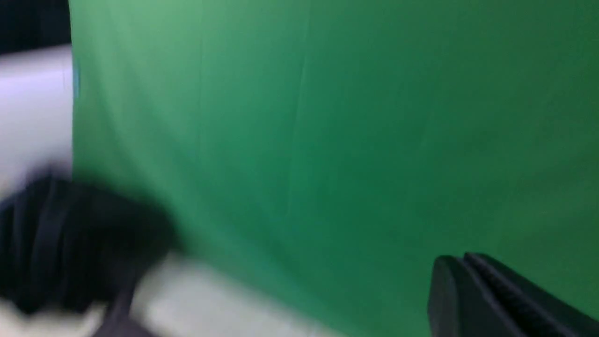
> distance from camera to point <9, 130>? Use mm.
~750mm
